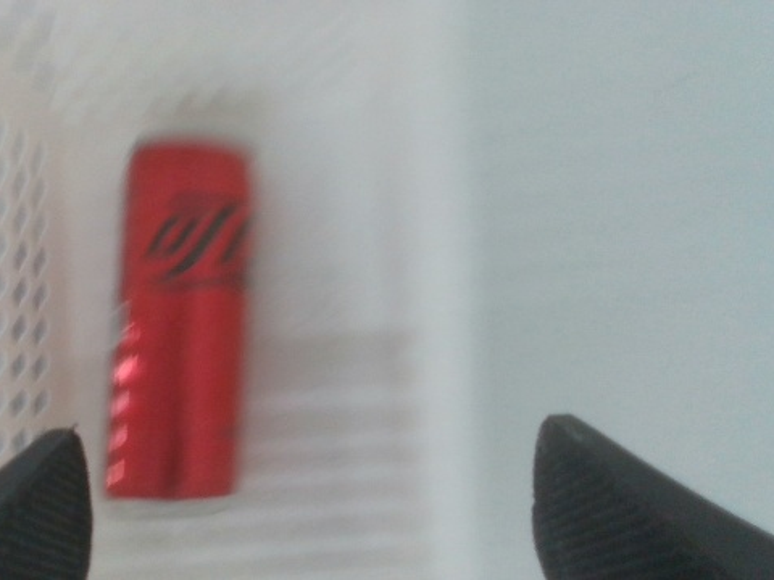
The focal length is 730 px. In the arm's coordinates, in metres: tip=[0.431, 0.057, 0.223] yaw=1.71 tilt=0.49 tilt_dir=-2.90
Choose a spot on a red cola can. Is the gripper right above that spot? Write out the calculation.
Red cola can: pixel (183, 313)
Spot straight below the gripper: (329, 416)
Gap right in the image ≈ -0.053 m
Gap up in the image ≈ 0.042 m
Image right, in the arm's axes = (cos(yaw), sin(yaw)) = (cos(1.71), sin(1.71)) = (-0.139, 0.990)
Image up, in the arm's axes = (-sin(yaw), cos(yaw)) = (-0.990, -0.139)
Move = gap right × image right + gap up × image up = -0.053 × (-0.139, 0.990) + 0.042 × (-0.990, -0.139) = (-0.034, -0.058) m
Target = tip + move = (0.431, 0.057) + (-0.034, -0.058) = (0.397, -0.001) m
Distance to move = √((-0.034)² + (-0.058)²) = 0.067 m
Lined up (within 0.02 m)? 0.067 ≥ 0.02, so no
